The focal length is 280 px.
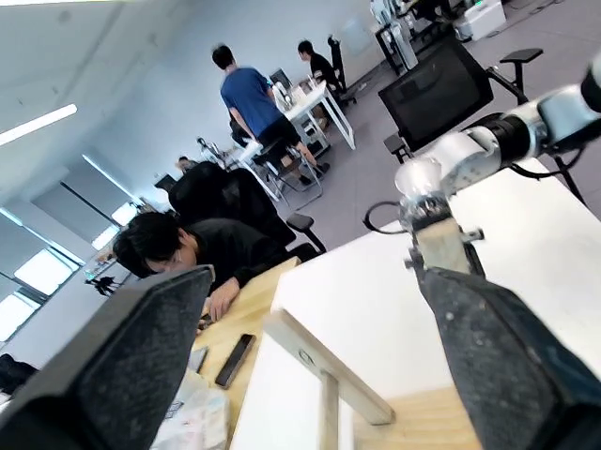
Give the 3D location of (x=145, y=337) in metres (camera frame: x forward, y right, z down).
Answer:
(0.061, -0.035, 0.020)

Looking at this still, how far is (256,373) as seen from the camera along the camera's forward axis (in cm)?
59.3

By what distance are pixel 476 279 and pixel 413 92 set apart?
1.451 m

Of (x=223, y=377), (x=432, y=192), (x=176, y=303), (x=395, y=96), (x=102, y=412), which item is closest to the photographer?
(x=102, y=412)

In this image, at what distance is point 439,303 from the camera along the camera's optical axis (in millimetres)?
84

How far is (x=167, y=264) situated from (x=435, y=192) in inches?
32.23

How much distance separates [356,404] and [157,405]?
1.146ft

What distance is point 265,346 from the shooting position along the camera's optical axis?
2.103ft

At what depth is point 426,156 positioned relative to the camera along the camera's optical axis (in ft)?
1.185

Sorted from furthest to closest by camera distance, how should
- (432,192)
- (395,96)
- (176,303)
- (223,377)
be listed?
(395,96), (223,377), (432,192), (176,303)

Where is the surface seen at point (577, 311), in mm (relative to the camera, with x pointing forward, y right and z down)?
(347, 330, 80)

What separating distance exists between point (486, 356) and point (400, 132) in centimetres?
143.1

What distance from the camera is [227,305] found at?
85.8 centimetres

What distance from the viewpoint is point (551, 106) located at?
34.6cm

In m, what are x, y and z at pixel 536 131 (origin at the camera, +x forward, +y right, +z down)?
(0.353, 0.284, -0.143)

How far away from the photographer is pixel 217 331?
2.661ft

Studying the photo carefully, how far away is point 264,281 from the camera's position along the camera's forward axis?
33.70 inches

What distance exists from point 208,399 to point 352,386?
0.420 metres

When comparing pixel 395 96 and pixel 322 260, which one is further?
pixel 395 96

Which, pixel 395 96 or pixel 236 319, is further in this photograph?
pixel 395 96

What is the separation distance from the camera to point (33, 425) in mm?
43

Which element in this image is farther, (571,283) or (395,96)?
(395,96)

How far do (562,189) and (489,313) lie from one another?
57.1cm
